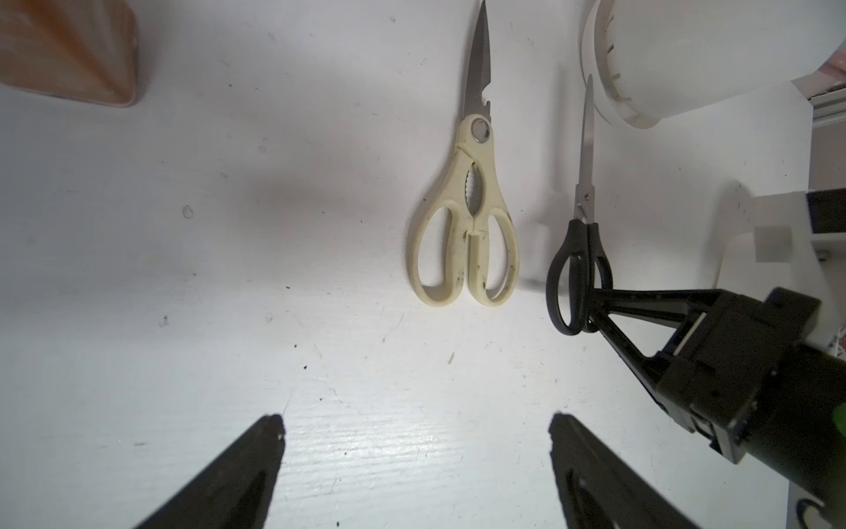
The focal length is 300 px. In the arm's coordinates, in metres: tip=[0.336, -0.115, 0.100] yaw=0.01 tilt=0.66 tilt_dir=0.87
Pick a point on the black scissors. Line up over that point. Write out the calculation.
Black scissors: pixel (580, 250)
Going straight down, the gripper lands at: (351, 354)
Offset right in the image ≈ 0.133 m
Offset up in the image ≈ 0.056 m
Image right, in the arm's axes = (cos(yaw), sin(yaw)) = (cos(0.01), sin(0.01)) = (1.000, 0.010)
Image up, in the arm's axes = (-sin(yaw), cos(yaw)) = (-0.010, 1.000)
Move = offset right × image right + offset up × image up = 0.133 × (1.000, 0.010) + 0.056 × (-0.010, 1.000) = (0.132, 0.057) m
Goal = tip + move = (0.336, -0.115) + (0.132, 0.057) = (0.468, -0.058) m
Distance to move = √(0.132² + 0.057²) = 0.144 m
Lined up already (within 0.02 m)? 0.144 ≥ 0.02, so no
